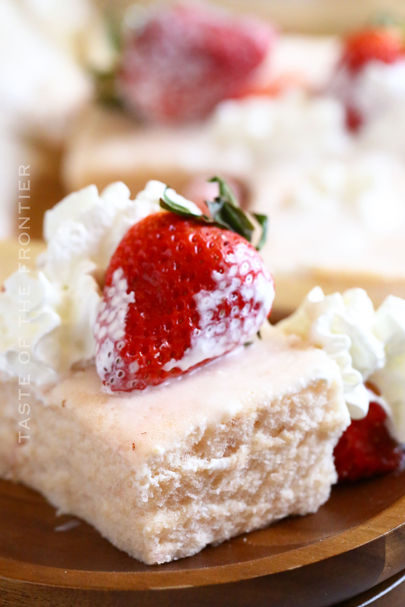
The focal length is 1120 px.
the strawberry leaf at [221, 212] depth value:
20.1 cm.
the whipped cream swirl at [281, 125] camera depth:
36.3 cm.
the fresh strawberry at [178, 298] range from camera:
18.8 cm.
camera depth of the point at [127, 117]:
41.5 cm.
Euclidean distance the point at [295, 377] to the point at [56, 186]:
26.0 cm.
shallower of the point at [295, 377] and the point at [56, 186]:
The point at [295, 377].
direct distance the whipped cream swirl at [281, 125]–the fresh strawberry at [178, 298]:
18.7 cm.
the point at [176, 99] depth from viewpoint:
38.8 cm.
